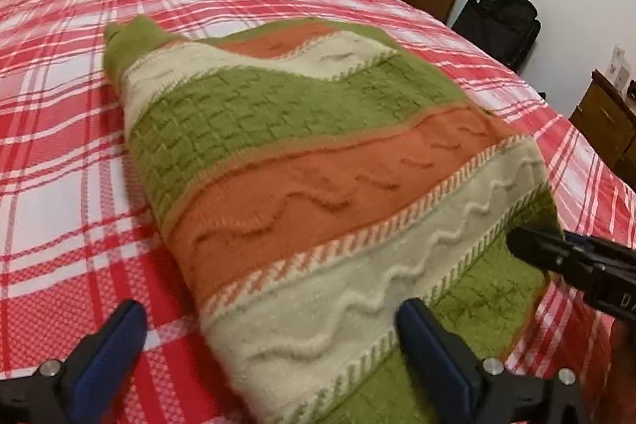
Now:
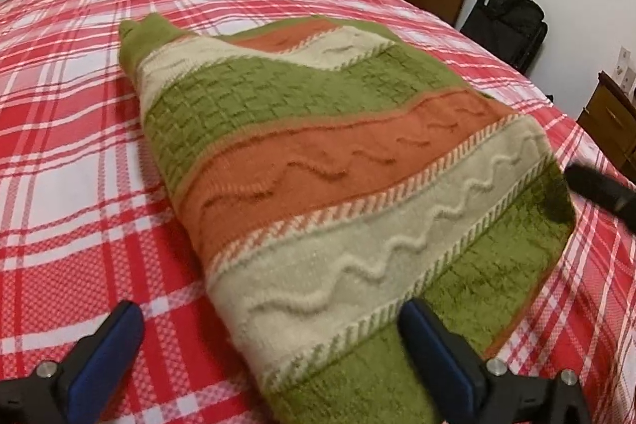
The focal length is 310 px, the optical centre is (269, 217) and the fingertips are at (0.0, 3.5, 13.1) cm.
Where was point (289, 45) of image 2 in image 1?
[284, 50]
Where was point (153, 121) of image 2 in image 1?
[139, 138]
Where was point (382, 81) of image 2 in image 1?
[384, 93]
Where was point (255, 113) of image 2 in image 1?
[251, 134]
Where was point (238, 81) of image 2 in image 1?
[232, 96]
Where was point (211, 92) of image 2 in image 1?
[202, 108]
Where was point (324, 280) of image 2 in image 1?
[327, 321]
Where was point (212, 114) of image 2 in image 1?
[204, 135]
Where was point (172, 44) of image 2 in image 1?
[160, 51]
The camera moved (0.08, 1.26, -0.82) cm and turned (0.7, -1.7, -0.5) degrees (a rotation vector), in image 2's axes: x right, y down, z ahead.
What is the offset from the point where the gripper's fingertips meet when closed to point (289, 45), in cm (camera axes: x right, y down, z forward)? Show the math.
Same point in image 1: (284, 50)
Lens distortion: too large to triangulate
Estimated depth ≈ 17.9 cm
Right of the camera ≈ 1.3 cm
Down from the camera ≈ -11.2 cm
Offset = (right, down, depth) − fingertips = (1.3, -11.2, 17.9) − (0.0, 3.5, 13.1) = (1.3, -14.7, 4.8) cm
Is that point where the fingertips would close? no
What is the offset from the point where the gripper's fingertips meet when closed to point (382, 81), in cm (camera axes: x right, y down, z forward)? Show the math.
Same point in image 1: (384, 93)
Lens distortion: too large to triangulate
Estimated depth ≈ 14.9 cm
Right of the camera ≈ 6.2 cm
Down from the camera ≈ -7.4 cm
Offset = (right, down, depth) − fingertips = (6.2, -7.4, 14.9) − (0.0, 3.5, 13.1) = (6.2, -10.9, 1.8) cm
Is that point where the fingertips would close? no
